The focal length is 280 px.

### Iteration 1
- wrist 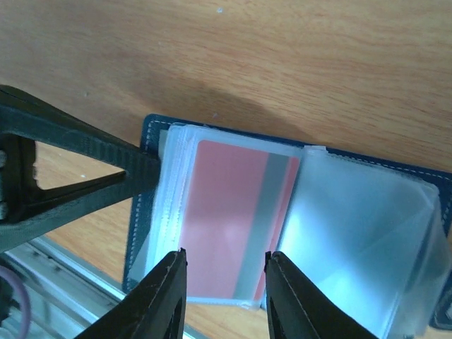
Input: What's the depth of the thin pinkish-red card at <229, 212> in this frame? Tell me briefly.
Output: Its depth is about 14.4 cm.

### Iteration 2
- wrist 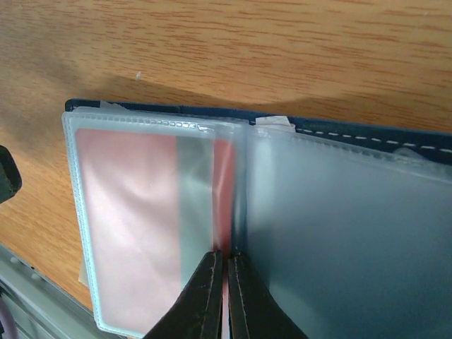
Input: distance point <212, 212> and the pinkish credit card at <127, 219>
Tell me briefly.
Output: It comes to 3.4 cm.
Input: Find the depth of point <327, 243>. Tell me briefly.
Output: Depth: 7.7 cm.
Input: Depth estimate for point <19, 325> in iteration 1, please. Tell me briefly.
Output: Close to 24.9 cm.
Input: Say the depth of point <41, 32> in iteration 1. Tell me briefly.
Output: That's 21.3 cm.
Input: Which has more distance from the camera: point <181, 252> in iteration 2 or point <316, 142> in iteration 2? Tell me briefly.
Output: Point <181, 252> in iteration 2 is farther.
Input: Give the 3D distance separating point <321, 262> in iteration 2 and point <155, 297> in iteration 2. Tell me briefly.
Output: They're about 6.6 cm apart.
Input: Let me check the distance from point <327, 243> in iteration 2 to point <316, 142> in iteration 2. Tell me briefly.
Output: Just about 2.8 cm.
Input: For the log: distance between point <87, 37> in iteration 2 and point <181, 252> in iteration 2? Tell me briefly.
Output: Around 8.9 cm, point to point.
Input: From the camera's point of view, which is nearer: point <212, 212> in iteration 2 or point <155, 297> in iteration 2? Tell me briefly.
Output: Point <212, 212> in iteration 2.
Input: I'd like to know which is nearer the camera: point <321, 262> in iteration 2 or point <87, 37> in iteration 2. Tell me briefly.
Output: The nearer one is point <321, 262> in iteration 2.
